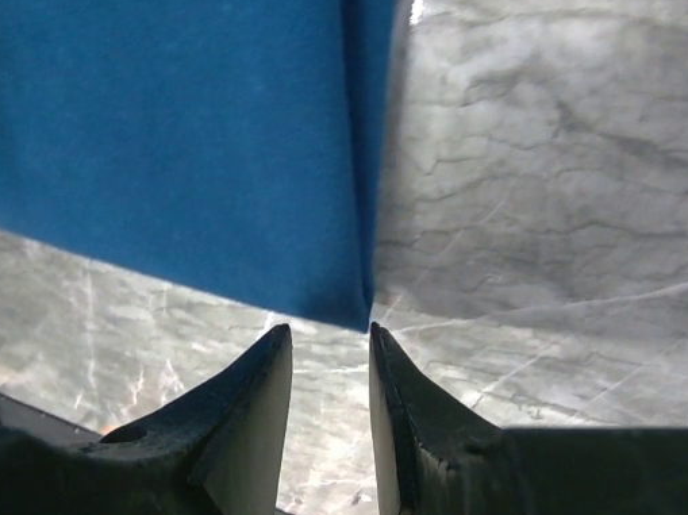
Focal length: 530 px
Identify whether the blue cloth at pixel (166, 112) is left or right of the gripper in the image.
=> Left.
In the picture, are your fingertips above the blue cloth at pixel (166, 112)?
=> No.
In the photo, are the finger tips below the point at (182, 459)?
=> No.
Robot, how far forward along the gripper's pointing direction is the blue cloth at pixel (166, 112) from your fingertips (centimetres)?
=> 2.9 centimetres.
